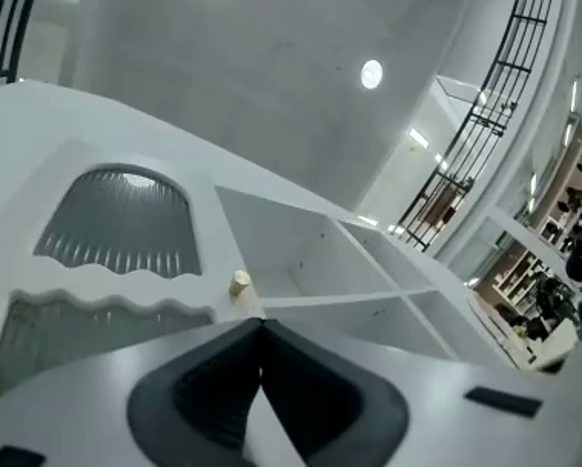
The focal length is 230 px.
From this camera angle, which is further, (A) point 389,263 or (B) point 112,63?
(B) point 112,63

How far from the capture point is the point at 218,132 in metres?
4.28

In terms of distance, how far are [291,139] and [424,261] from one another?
3.90m

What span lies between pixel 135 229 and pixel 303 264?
1.930 feet

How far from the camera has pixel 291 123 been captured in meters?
4.74

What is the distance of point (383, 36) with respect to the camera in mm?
3970

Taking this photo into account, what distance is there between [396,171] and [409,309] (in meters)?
6.31

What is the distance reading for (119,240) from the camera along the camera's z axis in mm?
224

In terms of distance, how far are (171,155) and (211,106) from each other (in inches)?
139.44

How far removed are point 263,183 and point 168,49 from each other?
356.9 cm

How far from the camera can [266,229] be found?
0.65 m

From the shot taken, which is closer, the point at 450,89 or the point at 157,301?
the point at 157,301

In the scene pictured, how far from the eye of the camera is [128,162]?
0.34 m

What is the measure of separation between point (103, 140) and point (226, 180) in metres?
0.68

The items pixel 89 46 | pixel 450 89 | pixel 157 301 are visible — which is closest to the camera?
pixel 157 301

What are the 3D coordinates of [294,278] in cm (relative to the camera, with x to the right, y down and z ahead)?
(1.2, 15.5, 79.7)

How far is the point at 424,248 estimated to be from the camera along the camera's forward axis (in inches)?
174.92

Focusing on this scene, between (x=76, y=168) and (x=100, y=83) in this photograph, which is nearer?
(x=76, y=168)

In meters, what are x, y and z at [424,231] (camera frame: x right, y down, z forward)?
(2.865, -0.009, 4.763)

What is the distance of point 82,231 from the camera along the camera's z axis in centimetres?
19.8

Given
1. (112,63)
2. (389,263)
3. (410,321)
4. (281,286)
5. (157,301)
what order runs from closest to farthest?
(157,301) < (410,321) < (281,286) < (389,263) < (112,63)

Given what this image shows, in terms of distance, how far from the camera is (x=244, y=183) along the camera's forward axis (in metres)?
1.31

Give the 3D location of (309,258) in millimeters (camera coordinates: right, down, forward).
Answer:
(61, 83, 764)
